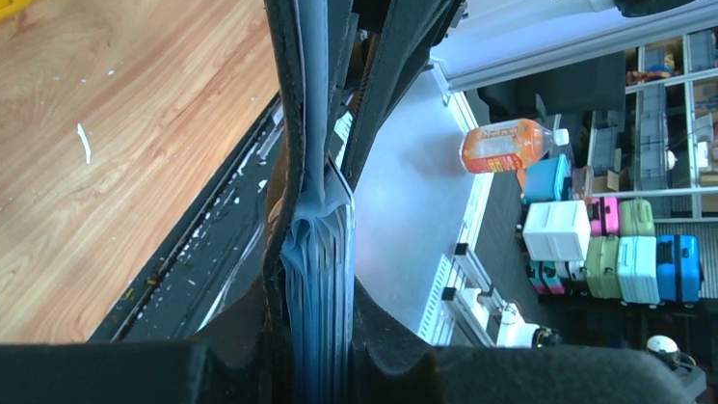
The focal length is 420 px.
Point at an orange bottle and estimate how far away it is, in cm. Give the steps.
Position in the image: (503, 147)
Opposite edges: (510, 120), (519, 169)
Apparent size = √((519 − 510)² + (169 − 120)²) = 50 px
Physical size ≈ 10.2 cm
Depth = focal length × physical size / apparent size = 420 × 10.2 / 50 = 85.7 cm
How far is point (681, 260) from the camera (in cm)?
338.0
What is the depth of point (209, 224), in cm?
44.6
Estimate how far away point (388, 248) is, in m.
0.694
